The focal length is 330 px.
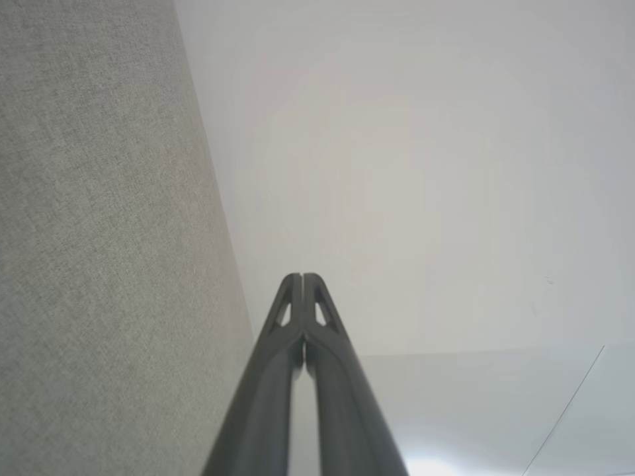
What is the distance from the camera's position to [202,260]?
0.337 metres

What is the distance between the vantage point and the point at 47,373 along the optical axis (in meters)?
0.152

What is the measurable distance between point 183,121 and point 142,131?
89 mm

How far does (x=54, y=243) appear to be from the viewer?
0.511 ft

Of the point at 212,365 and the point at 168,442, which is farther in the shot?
the point at 212,365

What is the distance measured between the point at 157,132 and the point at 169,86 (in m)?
0.063

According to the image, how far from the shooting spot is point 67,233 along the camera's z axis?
163 mm

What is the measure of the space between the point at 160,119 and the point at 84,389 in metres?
0.205

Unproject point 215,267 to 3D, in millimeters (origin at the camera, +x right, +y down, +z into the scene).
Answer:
(-118, 34, 373)

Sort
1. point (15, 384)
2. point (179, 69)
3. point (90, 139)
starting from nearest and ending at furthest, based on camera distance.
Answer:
point (15, 384), point (90, 139), point (179, 69)

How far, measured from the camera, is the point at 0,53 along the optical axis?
127 millimetres

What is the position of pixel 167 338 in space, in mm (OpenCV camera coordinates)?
(-119, 79, 254)

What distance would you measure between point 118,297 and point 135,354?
4.4 cm

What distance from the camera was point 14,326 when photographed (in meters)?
0.136

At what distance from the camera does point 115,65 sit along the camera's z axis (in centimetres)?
20.5

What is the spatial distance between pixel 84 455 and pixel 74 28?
239 mm

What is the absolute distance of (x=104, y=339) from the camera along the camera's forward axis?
0.618ft

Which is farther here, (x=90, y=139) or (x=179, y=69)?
(x=179, y=69)

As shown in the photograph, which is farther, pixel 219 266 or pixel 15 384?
pixel 219 266

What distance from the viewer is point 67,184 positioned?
0.163 metres

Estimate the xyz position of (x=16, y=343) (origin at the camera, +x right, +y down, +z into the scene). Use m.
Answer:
(-0.134, 0.047, 0.137)

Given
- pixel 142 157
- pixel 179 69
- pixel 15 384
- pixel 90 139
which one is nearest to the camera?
pixel 15 384

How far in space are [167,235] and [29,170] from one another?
0.412ft
